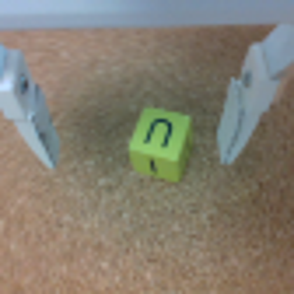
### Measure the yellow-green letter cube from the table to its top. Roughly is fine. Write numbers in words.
Three centimetres

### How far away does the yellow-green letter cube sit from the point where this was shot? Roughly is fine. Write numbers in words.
Twenty-three centimetres

